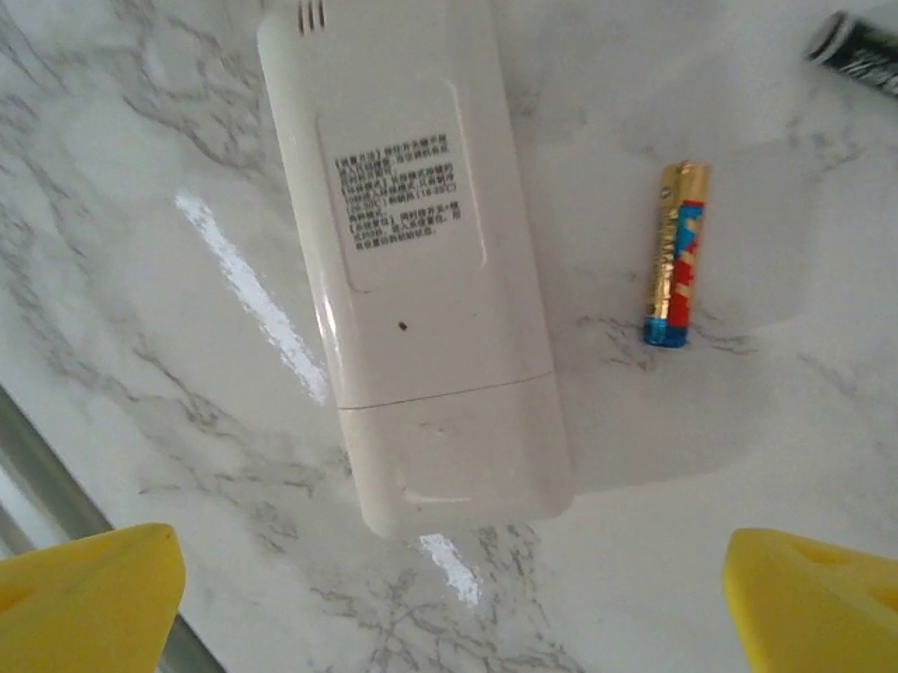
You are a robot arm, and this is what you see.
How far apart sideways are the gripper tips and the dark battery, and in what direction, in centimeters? right: 8.4
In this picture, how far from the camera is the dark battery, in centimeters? 11.7
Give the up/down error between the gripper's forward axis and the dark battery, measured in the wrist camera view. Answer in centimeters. up: 8.0
